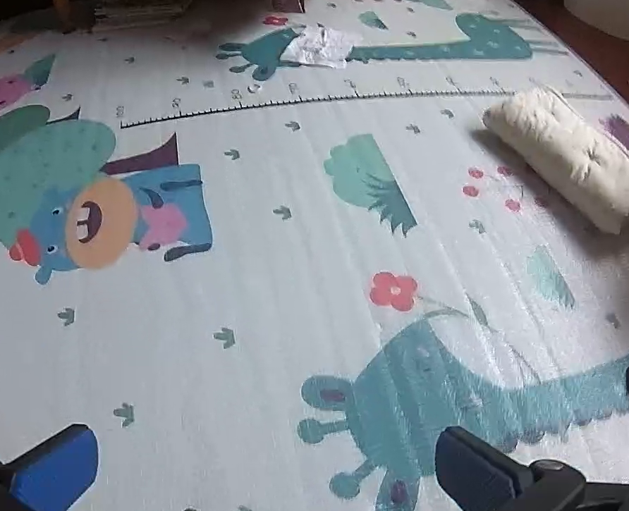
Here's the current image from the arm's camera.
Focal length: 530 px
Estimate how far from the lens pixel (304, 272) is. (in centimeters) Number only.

62.0

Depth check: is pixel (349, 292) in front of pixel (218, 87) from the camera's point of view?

yes

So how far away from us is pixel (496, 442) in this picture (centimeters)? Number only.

48.9

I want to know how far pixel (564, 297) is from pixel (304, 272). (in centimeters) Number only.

33.2

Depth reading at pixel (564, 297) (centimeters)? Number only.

61.6

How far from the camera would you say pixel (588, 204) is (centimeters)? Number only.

68.8

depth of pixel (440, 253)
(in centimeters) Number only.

65.2

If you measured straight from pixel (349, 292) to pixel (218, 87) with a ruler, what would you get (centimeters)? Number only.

49.0

